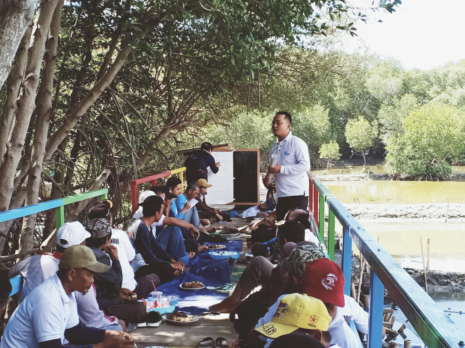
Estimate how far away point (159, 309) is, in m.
4.129
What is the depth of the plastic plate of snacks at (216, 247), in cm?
683.6
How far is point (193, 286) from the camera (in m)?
4.801
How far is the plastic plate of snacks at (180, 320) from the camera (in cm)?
383.9
